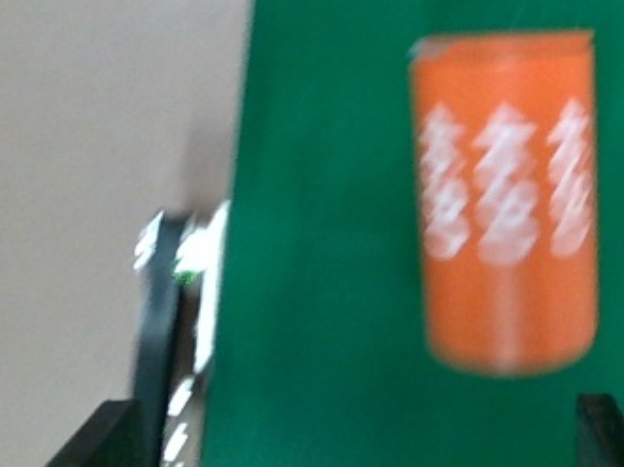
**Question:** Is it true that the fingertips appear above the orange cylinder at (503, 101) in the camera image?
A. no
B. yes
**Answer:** A.

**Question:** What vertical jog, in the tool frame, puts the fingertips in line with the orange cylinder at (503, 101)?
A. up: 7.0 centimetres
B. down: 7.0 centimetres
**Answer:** A.

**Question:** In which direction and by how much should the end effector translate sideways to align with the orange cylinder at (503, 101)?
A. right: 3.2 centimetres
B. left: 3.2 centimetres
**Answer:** A.

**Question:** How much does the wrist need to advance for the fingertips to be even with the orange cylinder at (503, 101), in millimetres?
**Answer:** 9 millimetres

